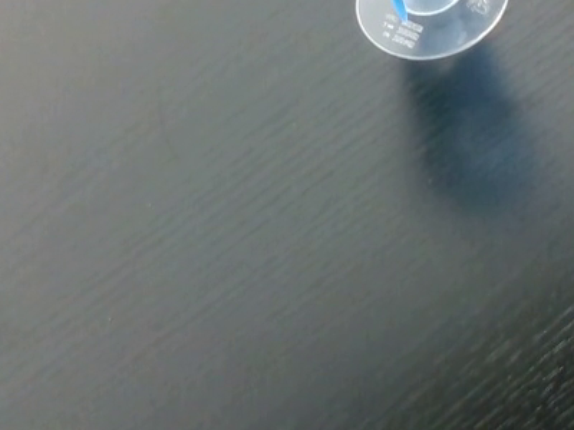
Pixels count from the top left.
Between pixel x=513, y=264 and pixel x=98, y=218, which is nearer the lens?
Answer: pixel x=513, y=264
Compute the depth of pixel x=296, y=343 in camera coordinates. Round it.
Answer: 26 cm
How far is pixel x=513, y=264 located from pixel x=175, y=364? Round it.
Answer: 11 cm
i need the depth for pixel x=175, y=364
Round it.
Answer: 27 cm
